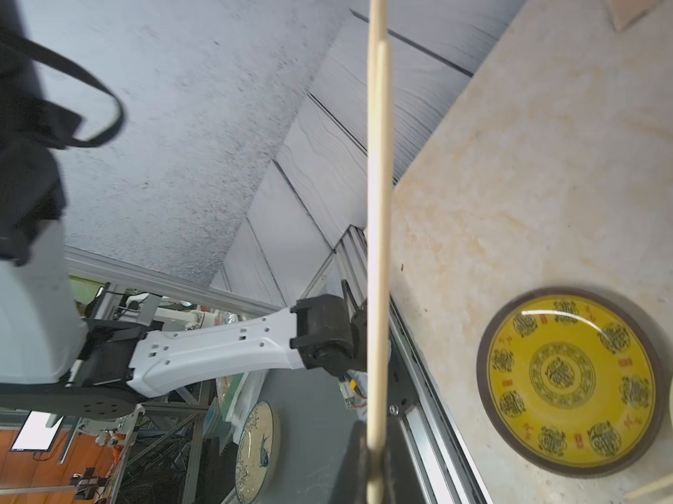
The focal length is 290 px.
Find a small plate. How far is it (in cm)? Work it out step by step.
Position in the image: (571, 383)
Opposite edges: (495, 427), (645, 337)
Size in pixels = sqrt((645 - 495)^2 + (427 - 337)^2) = 175 px
Actual size ≈ 14.8 cm
Distance = focal length * actual size / size in pixels = 290 * 14.8 / 175 = 24.5 cm
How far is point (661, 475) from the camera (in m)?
0.208
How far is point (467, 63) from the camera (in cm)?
52.9
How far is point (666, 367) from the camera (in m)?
0.225
